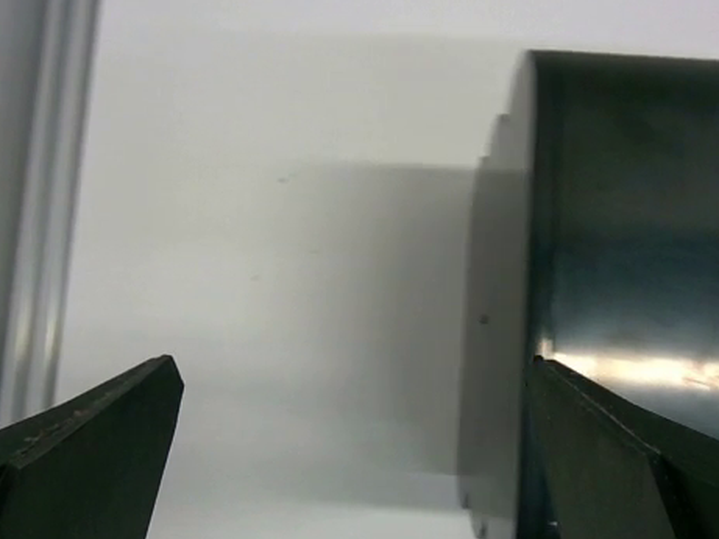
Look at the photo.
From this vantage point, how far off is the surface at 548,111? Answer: 0.208 meters
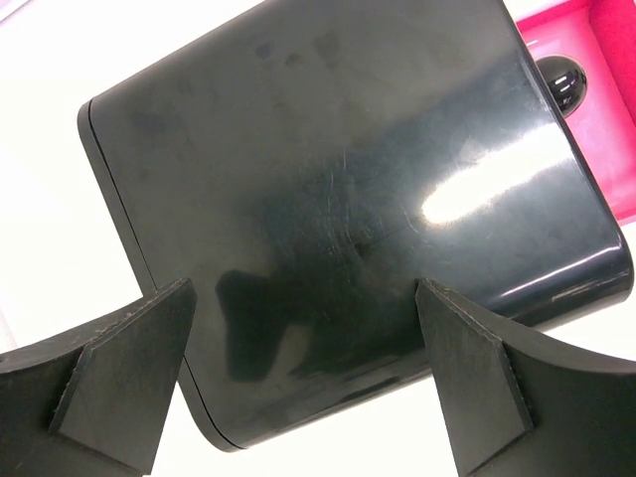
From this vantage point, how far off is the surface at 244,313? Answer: 0.165 meters
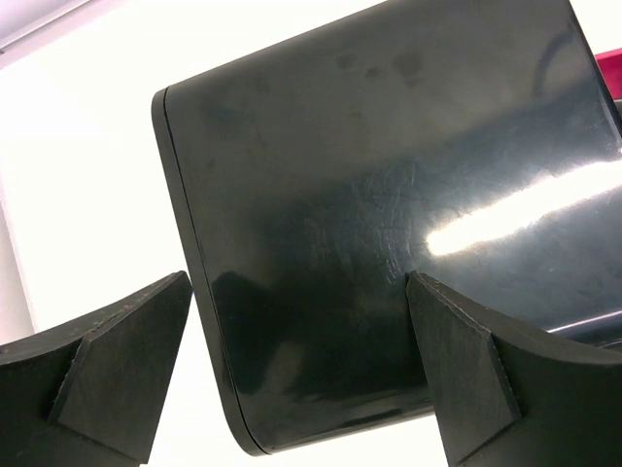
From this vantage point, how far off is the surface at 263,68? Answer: 0.174 meters
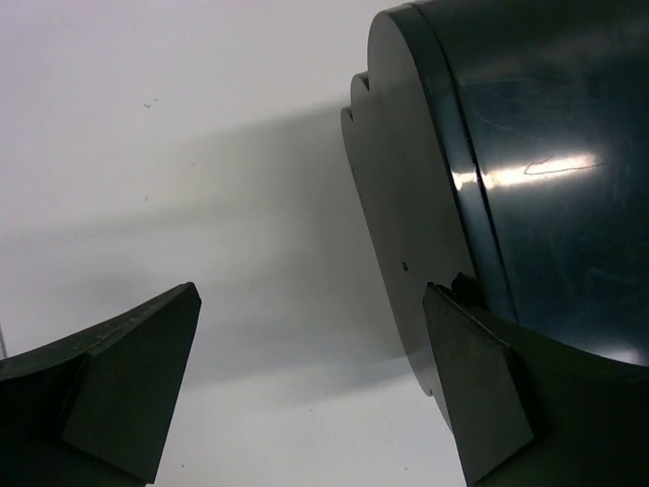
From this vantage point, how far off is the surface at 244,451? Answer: 0.303 meters
